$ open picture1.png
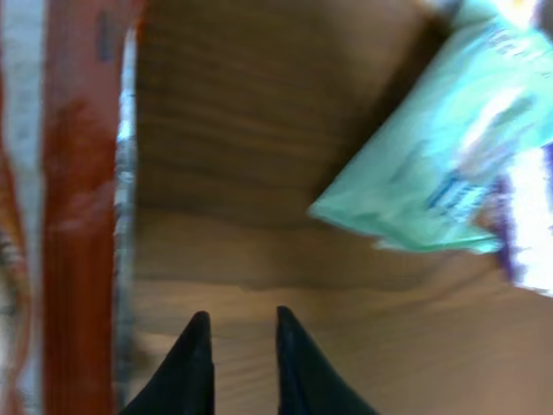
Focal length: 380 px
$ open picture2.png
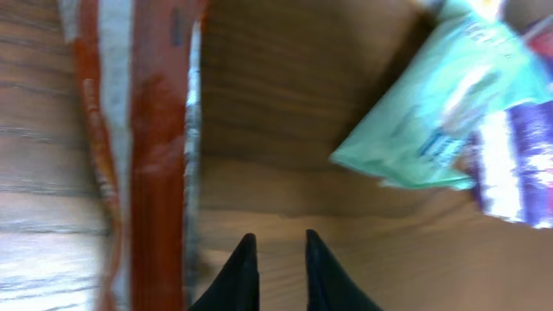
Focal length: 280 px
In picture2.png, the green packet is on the right.
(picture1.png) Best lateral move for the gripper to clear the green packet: left.
